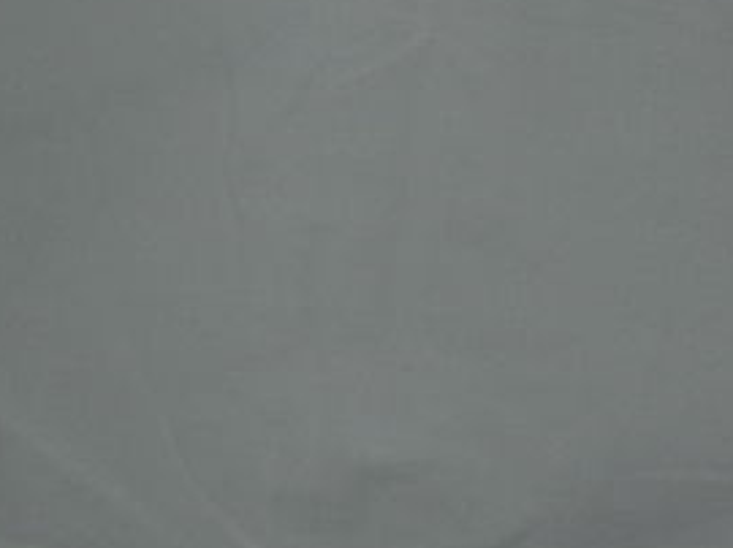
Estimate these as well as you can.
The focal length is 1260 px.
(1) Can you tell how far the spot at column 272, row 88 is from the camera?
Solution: 0.326 meters
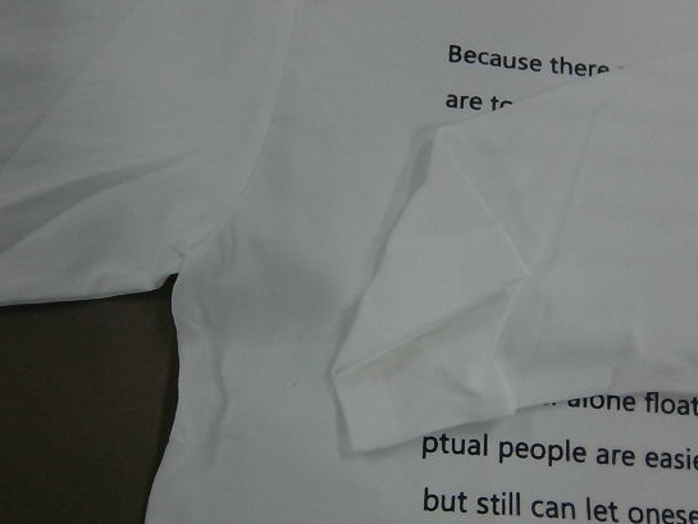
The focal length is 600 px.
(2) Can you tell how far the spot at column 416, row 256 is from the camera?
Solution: 0.256 meters
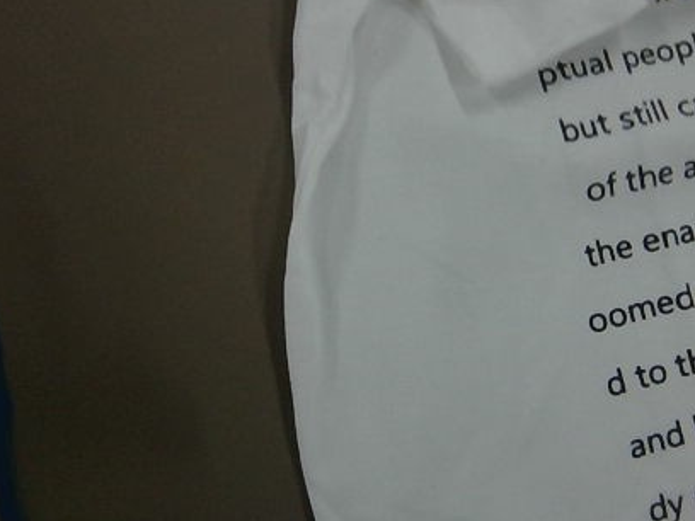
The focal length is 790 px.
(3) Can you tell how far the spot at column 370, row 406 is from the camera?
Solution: 0.221 meters
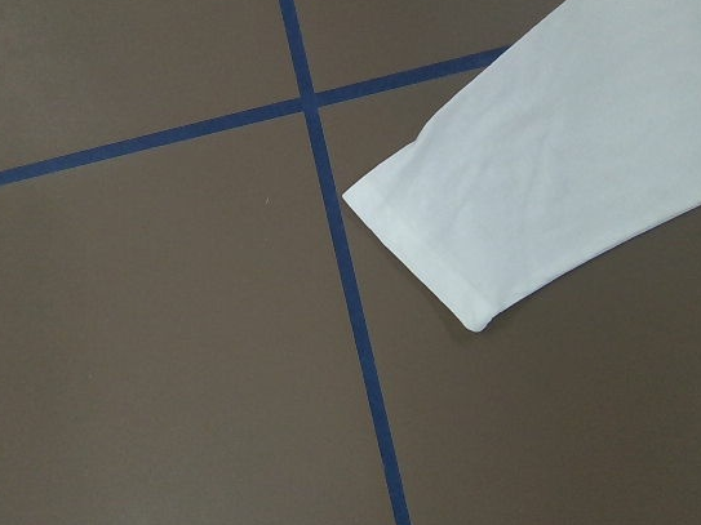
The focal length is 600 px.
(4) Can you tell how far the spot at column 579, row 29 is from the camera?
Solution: 0.395 meters
